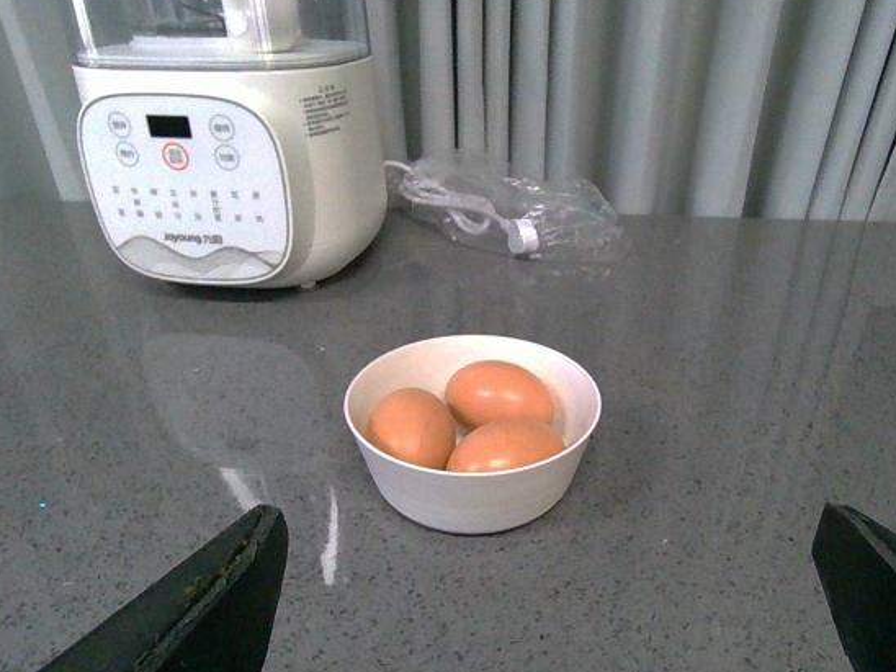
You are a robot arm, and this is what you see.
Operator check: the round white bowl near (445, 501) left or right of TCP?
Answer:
left
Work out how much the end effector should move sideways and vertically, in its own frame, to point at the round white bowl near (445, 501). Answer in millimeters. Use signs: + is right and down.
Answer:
-25, 109
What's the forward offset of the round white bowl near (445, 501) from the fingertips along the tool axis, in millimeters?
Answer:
132
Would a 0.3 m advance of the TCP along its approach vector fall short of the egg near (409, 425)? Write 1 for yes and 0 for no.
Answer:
0
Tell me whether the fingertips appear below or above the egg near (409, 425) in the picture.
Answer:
below
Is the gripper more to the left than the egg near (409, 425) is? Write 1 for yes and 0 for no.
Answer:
0
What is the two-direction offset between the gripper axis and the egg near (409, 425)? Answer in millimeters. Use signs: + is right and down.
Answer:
-43, 95
